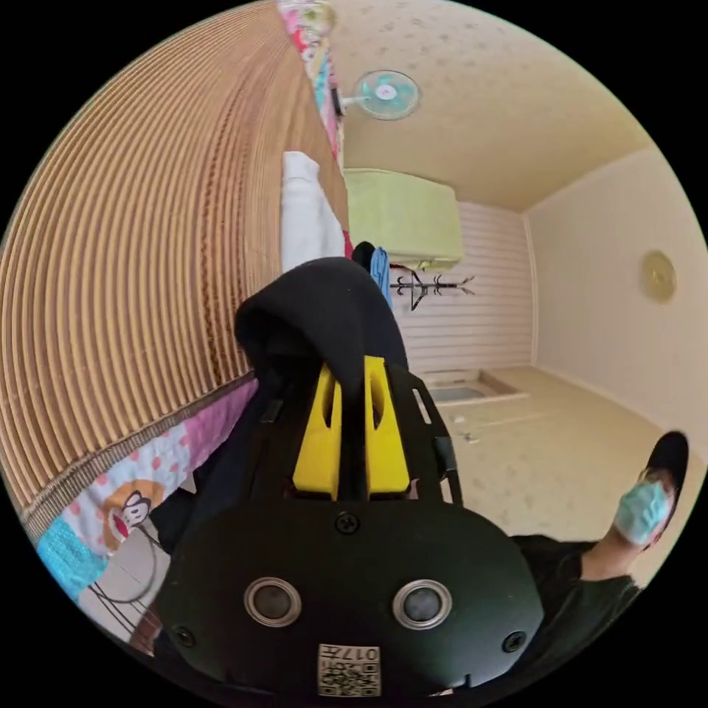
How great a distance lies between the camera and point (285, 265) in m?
0.255

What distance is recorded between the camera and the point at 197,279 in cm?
12.1

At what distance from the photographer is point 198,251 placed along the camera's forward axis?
0.116 meters
